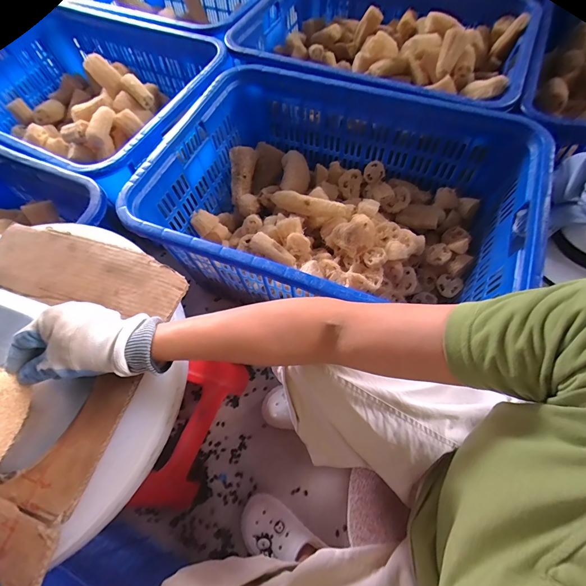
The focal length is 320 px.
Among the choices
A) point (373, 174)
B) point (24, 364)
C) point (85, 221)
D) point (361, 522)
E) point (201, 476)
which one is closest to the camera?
point (24, 364)

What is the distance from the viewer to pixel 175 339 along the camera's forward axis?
32.9cm

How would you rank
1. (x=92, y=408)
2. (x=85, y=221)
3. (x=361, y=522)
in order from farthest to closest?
(x=85, y=221)
(x=361, y=522)
(x=92, y=408)

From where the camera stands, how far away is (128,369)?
33.1 centimetres

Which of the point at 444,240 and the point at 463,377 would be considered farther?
the point at 444,240

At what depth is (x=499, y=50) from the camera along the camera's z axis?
37.54 inches

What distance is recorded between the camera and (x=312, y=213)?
2.766 ft

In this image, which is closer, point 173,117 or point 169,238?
point 169,238

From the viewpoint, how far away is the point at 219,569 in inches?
14.21

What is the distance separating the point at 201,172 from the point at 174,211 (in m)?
0.14

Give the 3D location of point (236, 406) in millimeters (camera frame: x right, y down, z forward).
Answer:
(-152, 303, 849)

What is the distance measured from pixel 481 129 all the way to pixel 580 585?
80.6 cm

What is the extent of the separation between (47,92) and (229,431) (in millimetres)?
1448

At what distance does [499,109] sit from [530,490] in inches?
32.38

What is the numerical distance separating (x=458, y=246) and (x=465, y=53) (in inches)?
24.78

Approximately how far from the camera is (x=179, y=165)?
0.78 m

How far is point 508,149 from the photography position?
759 mm

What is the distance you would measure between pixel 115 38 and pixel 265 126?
0.67 m

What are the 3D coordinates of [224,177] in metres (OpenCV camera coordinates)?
(-0.208, -0.351, 0.968)

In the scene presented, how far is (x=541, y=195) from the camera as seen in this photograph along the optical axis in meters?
0.64

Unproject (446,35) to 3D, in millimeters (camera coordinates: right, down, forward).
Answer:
(451, -758, 935)

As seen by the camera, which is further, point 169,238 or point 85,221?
point 85,221

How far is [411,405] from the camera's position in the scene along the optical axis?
370mm
